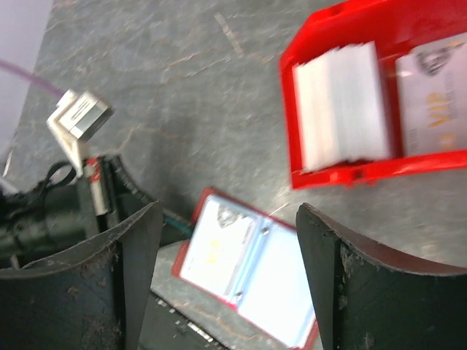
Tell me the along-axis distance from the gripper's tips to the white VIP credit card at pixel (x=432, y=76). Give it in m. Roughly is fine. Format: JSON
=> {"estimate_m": 0.12}
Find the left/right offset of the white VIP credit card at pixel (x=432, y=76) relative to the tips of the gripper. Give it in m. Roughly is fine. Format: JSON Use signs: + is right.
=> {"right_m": 0.16}
